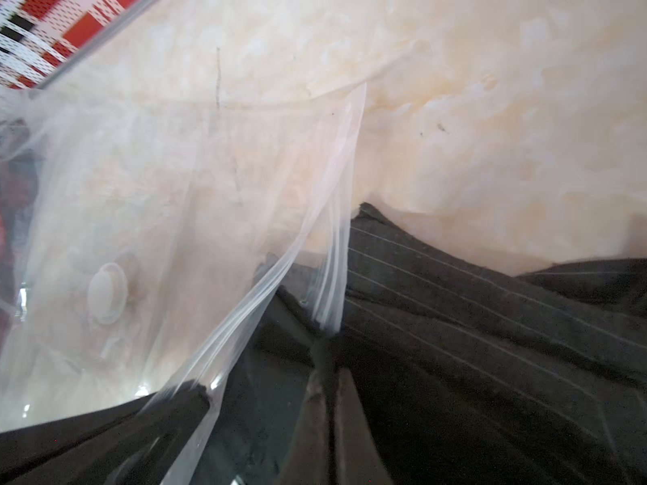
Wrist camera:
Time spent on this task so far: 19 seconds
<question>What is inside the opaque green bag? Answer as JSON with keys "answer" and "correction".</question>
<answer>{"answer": null, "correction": "There is no opaque green bag; the bag is clear plastic."}</answer>
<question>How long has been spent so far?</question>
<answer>19 seconds</answer>
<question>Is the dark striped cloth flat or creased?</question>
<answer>The dark striped cloth is creased, with several folds.</answer>
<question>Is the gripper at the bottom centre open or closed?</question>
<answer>The gripper at the bottom centre looks closed.</answer>
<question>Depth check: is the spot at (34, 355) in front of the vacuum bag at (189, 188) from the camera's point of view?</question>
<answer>nope</answer>
